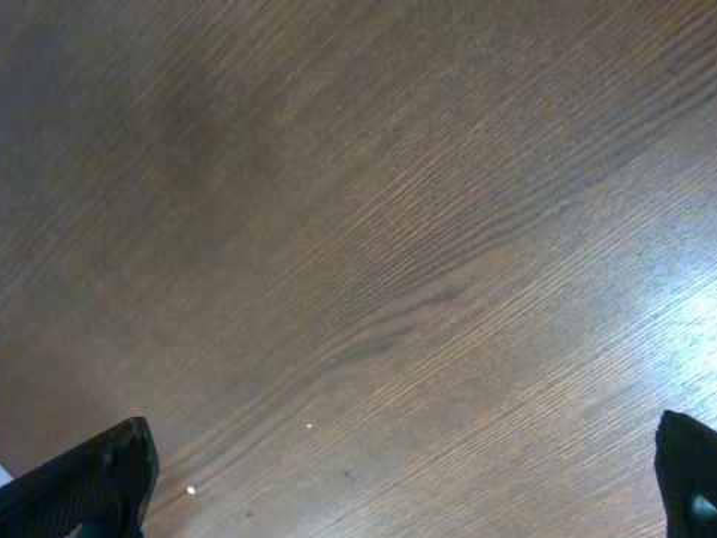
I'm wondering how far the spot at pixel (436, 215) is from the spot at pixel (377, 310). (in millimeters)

Around 64 millimeters.

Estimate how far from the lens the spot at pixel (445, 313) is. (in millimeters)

Maybe 273 millimeters.

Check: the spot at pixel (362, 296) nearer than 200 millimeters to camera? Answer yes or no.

No.

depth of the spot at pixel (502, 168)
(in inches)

It's 9.9 inches away.

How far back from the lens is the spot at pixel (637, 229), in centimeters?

About 24.4 centimeters.

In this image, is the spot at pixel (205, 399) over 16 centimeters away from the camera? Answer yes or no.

Yes.

